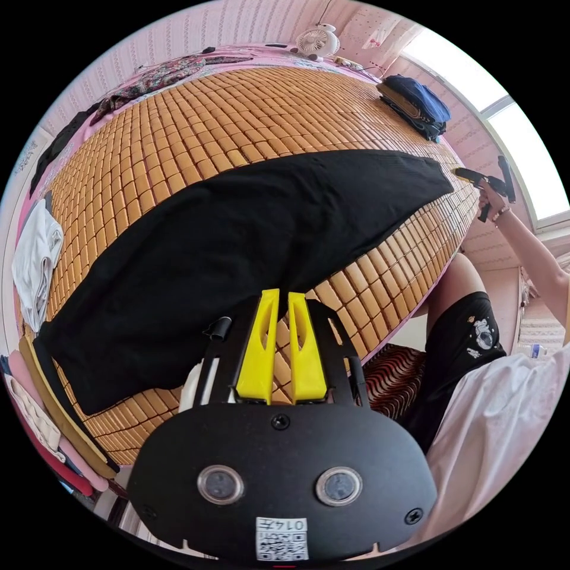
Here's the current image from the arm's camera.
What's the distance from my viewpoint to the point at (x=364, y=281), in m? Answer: 0.20 m from the camera.
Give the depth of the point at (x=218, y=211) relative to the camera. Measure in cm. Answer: The point at (x=218, y=211) sits about 16 cm away.
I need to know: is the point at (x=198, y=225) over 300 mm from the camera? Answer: No
